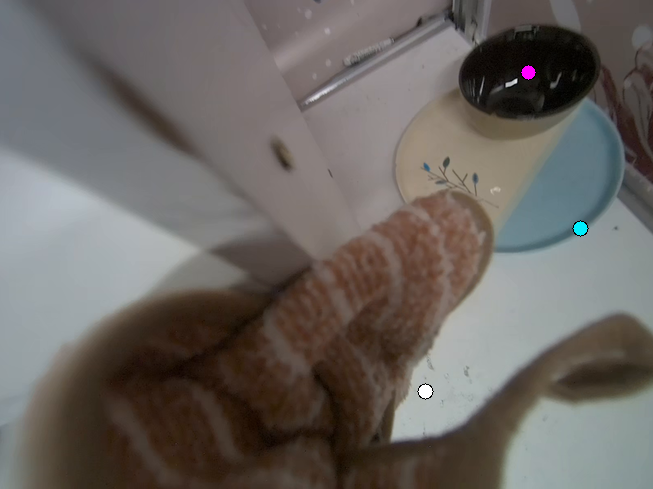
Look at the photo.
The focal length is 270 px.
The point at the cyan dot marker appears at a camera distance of 24.2 centimetres.
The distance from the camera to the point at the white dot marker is 24.7 centimetres.
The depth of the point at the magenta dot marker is 28.2 centimetres.
